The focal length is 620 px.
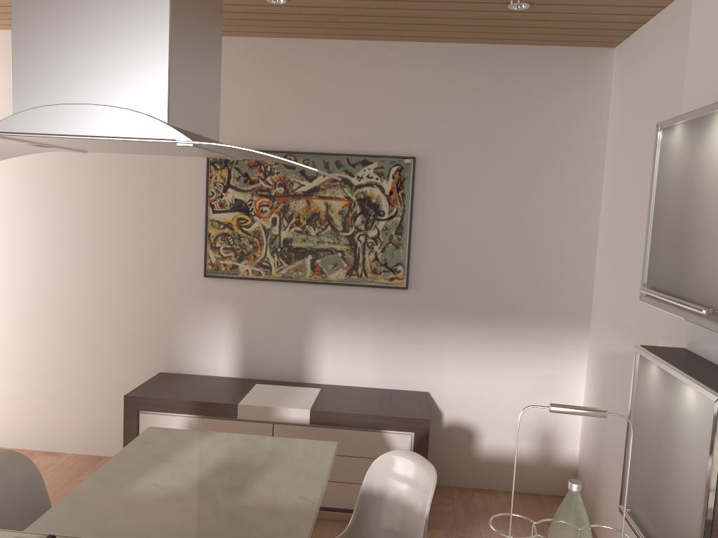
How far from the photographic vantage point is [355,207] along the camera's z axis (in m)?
3.77

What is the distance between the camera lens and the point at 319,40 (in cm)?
371

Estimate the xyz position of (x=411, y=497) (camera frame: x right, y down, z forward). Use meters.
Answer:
(0.18, 0.79, 2.14)

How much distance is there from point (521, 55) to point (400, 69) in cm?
71

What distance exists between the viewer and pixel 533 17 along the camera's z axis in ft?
10.2

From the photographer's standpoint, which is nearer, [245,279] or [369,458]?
[369,458]

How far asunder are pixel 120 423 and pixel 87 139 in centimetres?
355

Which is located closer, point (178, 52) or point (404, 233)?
point (178, 52)

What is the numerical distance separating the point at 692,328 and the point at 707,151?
2.16 feet

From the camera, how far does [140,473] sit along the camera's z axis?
2168mm

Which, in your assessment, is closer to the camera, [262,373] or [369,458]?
[369,458]

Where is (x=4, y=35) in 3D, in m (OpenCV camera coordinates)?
(-2.21, -1.46, 3.87)

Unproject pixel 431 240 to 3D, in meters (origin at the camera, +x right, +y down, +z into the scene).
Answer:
(0.44, -0.17, 3.77)

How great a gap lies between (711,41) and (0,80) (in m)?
3.91

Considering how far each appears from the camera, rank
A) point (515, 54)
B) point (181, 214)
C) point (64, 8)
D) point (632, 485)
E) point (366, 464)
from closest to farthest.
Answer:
point (64, 8), point (632, 485), point (366, 464), point (515, 54), point (181, 214)

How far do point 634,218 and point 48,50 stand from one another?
283cm

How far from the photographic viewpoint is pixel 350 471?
339 centimetres

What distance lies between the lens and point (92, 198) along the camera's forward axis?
3924 mm

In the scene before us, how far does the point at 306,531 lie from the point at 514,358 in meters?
2.25

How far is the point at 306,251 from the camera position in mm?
3825

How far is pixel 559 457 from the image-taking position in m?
3.83

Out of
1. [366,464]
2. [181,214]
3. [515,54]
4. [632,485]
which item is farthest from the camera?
[181,214]

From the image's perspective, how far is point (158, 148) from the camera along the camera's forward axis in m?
1.03
